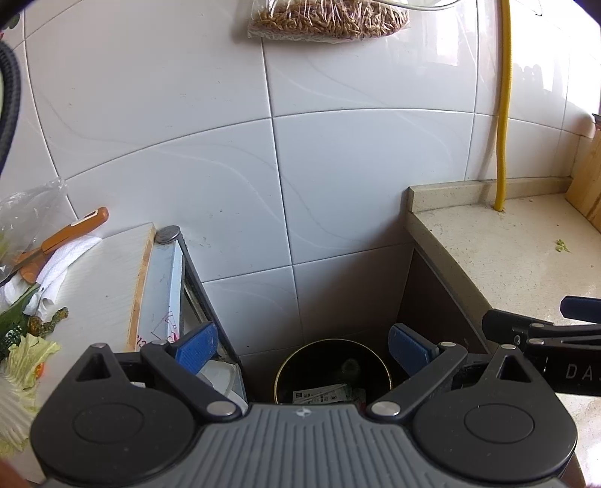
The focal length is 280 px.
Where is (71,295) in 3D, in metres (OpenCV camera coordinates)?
(-0.313, 0.046, 0.283)

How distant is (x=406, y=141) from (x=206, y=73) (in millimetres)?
308

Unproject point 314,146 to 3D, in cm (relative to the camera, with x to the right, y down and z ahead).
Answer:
(1.5, -16.2, 37.9)

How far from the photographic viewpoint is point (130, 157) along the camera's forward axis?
1.073ft

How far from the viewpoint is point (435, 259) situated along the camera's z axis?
41.6cm

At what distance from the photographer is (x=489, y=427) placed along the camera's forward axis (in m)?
0.05

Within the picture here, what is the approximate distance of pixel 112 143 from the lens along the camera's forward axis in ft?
1.00

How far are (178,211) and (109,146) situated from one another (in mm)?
153

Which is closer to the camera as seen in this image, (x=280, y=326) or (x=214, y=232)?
(x=214, y=232)

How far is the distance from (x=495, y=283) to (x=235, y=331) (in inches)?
20.28

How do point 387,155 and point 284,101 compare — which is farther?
point 387,155

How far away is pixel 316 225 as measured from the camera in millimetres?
467

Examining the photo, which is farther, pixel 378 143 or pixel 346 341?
pixel 346 341

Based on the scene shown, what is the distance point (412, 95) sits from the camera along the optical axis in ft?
1.12

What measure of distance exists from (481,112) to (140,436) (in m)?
0.56

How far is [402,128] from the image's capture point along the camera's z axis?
376 millimetres

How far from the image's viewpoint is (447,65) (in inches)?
12.24

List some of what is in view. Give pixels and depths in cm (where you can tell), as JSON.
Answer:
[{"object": "white board", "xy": [98, 277], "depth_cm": 30.6}, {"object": "orange-handled knife", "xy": [71, 229], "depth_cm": 31.8}, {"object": "clear plastic bag", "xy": [26, 214]}, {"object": "small green scrap", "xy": [562, 246]}, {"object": "black round trash bin", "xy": [332, 369], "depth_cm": 63.7}]
